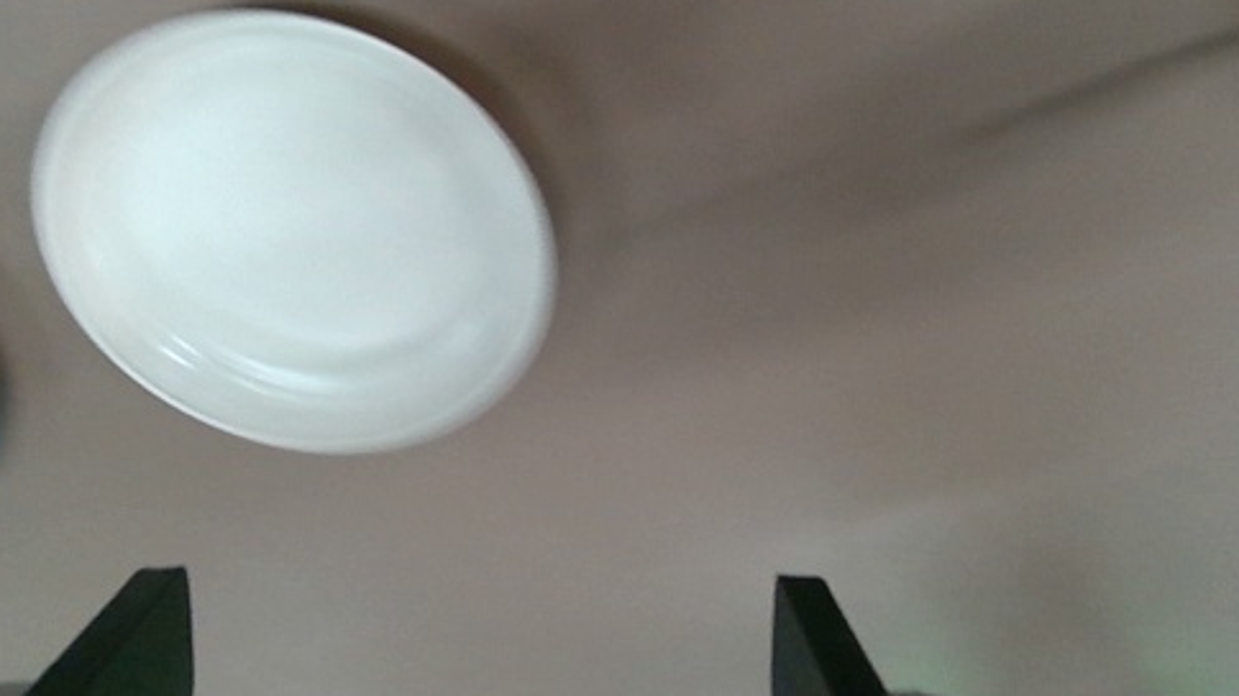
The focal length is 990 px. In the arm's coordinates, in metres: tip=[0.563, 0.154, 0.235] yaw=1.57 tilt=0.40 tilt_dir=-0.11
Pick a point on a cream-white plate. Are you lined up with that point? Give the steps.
Cream-white plate: at (290, 229)
Spot straight below the gripper: (548, 81)
Gap right in the image ≈ -0.107 m
Gap up in the image ≈ -0.065 m
Image right, in the arm's axes = (cos(yaw), sin(yaw)) = (cos(1.57), sin(1.57)) = (0.001, 1.000)
Image up, in the arm's axes = (-sin(yaw), cos(yaw)) = (-1.000, 0.001)
Move = gap right × image right + gap up × image up = -0.107 × (0.001, 1.000) + (-0.065) × (-1.000, 0.001) = (0.065, -0.107) m
New position = tip + move = (0.563, 0.154) + (0.065, -0.107) = (0.628, 0.047) m
Length of the move = √(0.065² + (-0.107)²) = 0.125 m
Lined up (within 0.02 m)? 0.125 ≥ 0.02, so no
